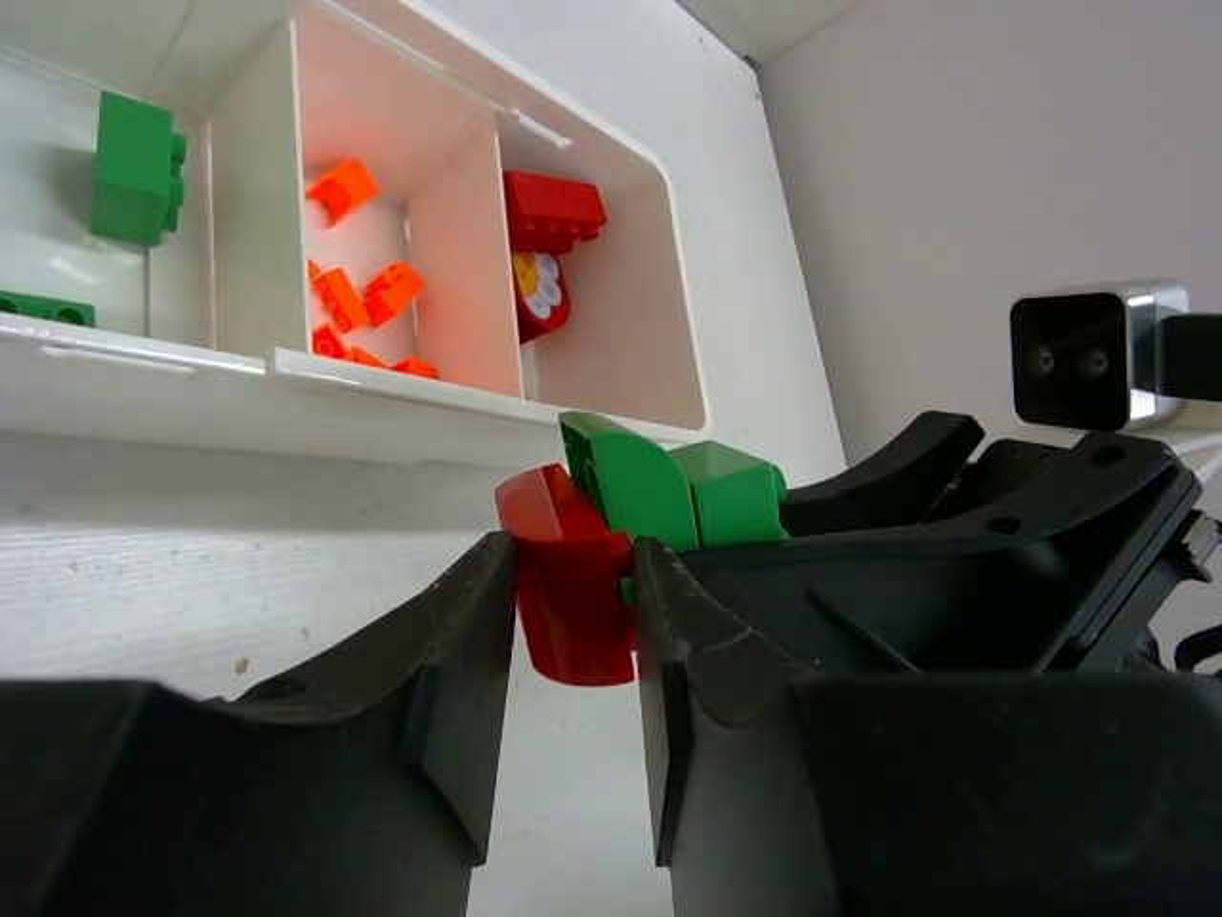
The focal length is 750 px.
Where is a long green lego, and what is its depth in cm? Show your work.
Pixel: (142, 153)
Edges: (134, 242), (146, 103)
Size in the image = sqrt((146 - 134)^2 + (242 - 103)^2) = 140 px
Physical size ≈ 4.3 cm
Distance from the camera = focal length * physical size / size in the image = 750 * 4.3 / 140 = 23.0 cm
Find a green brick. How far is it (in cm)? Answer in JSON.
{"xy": [739, 488], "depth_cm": 16.3}
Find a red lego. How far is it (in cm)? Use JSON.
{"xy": [575, 562], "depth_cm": 14.5}
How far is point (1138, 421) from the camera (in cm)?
20.9
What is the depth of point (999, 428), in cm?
64.8
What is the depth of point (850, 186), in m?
0.74
